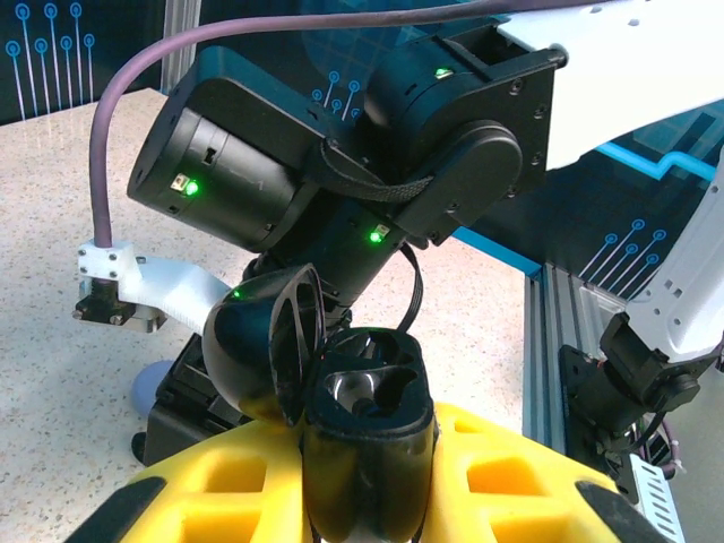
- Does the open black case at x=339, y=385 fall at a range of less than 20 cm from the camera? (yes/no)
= Yes.
